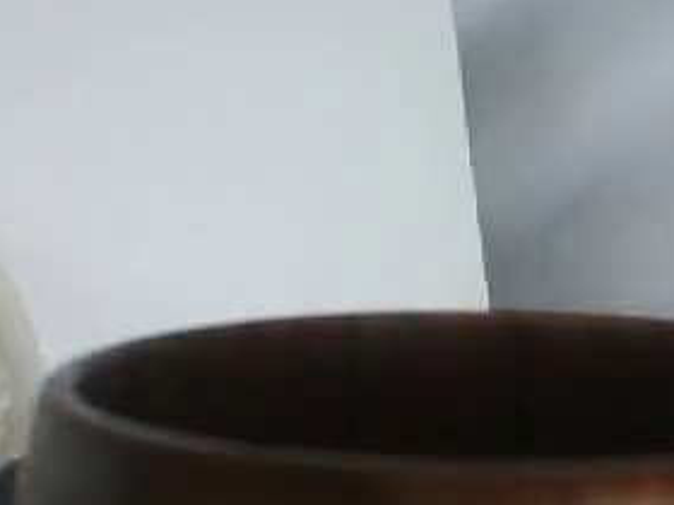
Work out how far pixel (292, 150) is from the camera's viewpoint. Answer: 56.7 centimetres
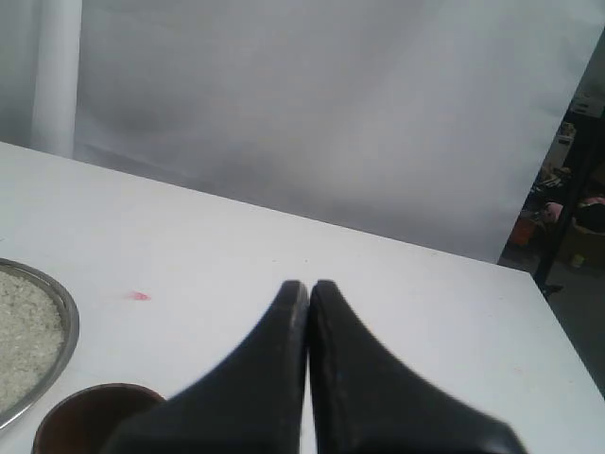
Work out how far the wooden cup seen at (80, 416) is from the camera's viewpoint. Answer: 25.6 centimetres
